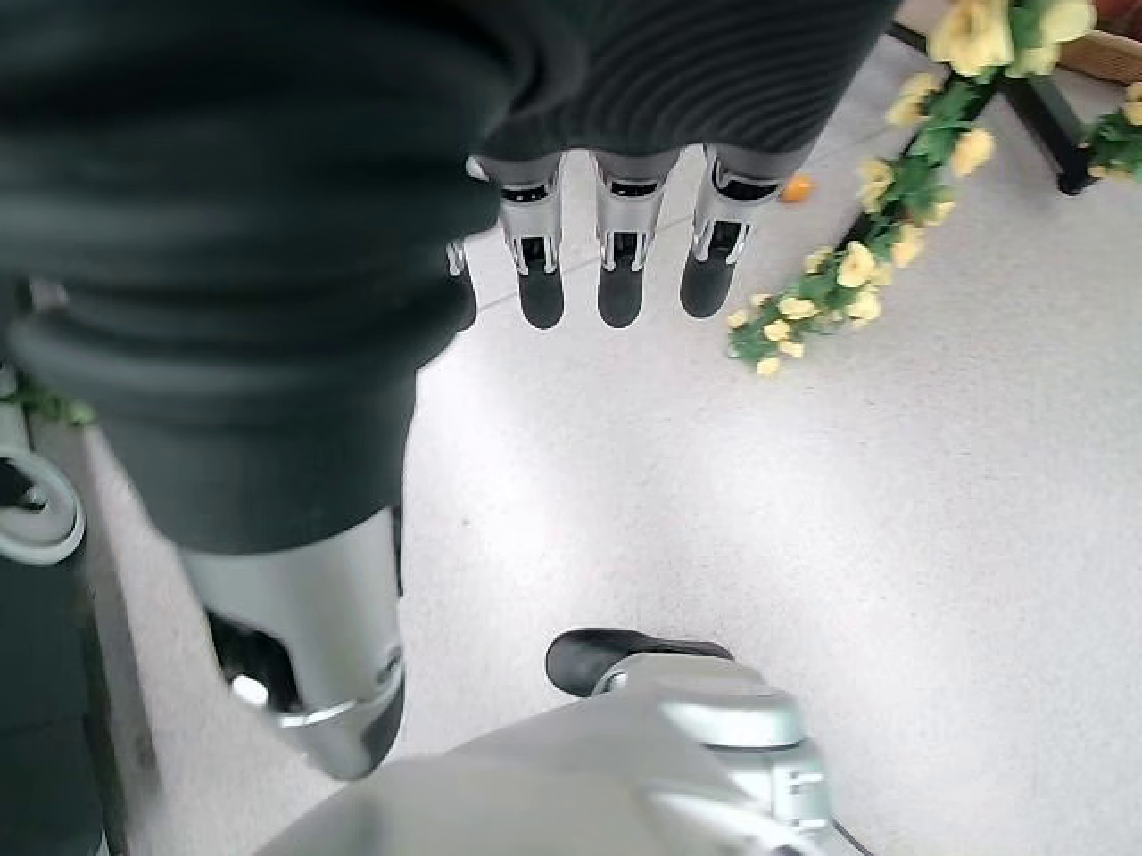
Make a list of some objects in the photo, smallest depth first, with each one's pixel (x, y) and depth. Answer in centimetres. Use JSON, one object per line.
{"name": "yellow flower garland", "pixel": [902, 198], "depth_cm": 41.8}
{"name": "yellow flower garland", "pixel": [1114, 141], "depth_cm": 59.7}
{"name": "black metal stand", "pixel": [1037, 102], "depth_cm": 67.7}
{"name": "small orange object", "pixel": [800, 186], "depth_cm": 69.1}

